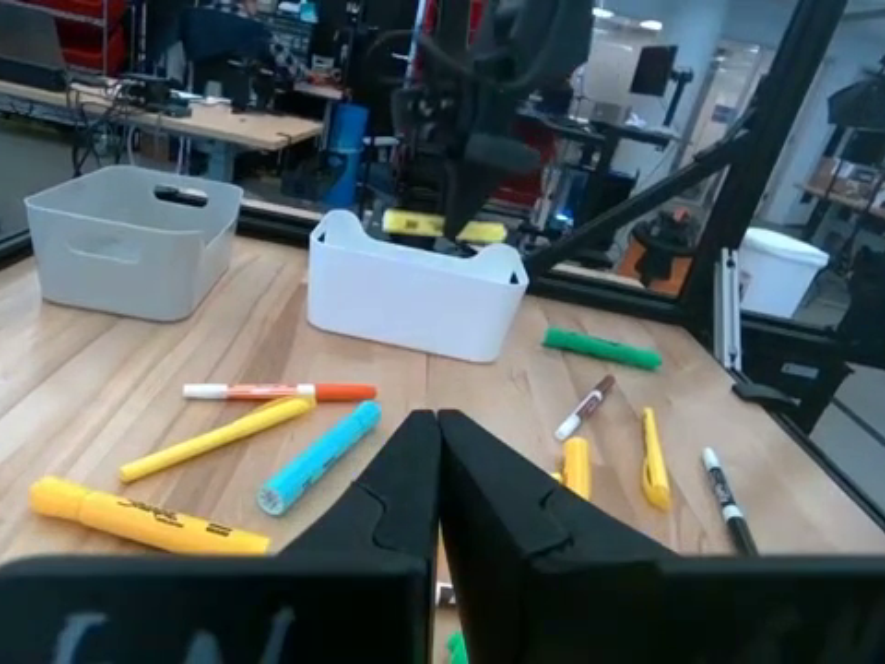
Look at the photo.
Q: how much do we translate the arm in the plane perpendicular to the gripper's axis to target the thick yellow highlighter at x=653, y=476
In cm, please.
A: 17.4 cm to the right, then 17.5 cm down
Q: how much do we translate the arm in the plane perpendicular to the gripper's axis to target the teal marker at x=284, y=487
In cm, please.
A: 6.6 cm to the left, then 13.2 cm down
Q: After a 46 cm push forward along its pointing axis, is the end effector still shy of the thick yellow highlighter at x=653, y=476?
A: no
